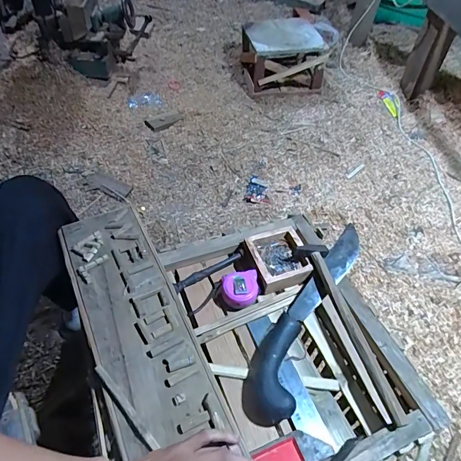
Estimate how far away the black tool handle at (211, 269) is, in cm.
61.3
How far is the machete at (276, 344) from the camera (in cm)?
56.8
